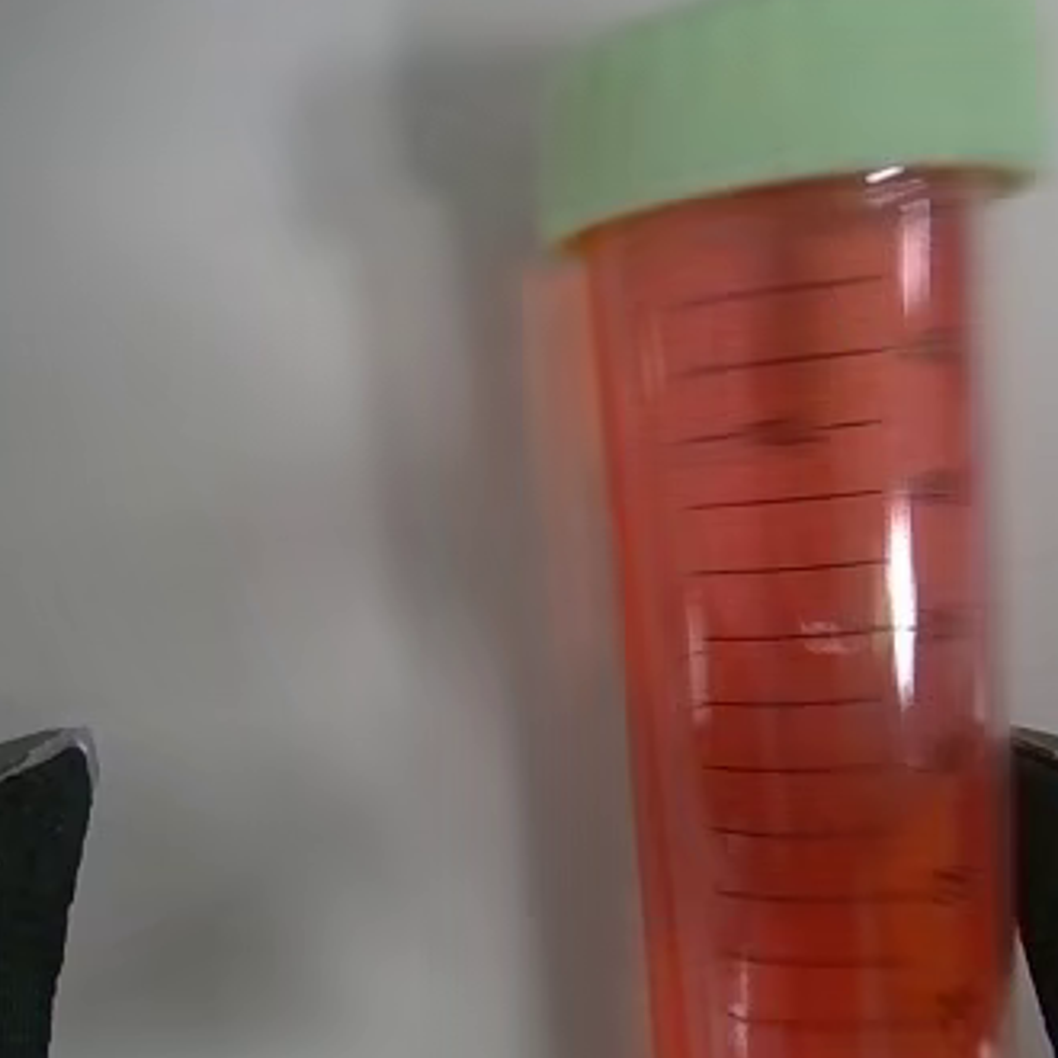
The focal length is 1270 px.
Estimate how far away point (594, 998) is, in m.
0.12
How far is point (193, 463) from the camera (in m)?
0.11
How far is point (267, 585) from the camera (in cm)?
11.6
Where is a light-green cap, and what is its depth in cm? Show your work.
Pixel: (851, 68)
Endpoints: (545, 127), (1041, 62)
Size in the image = sqrt((1041 - 545)^2 + (127 - 62)^2) = 500 px
Physical size ≈ 3.6 cm
Distance = focal length * physical size / size in the image = 1270 * 3.6 / 500 = 9.1 cm
